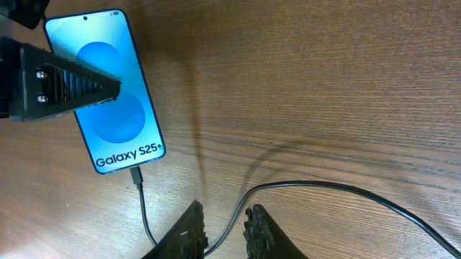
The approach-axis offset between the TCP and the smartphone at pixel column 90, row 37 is 0.163 m.
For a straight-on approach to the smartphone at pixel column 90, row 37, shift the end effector 0.132 m to the left and 0.059 m up.
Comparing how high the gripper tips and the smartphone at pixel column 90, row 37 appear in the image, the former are lower.
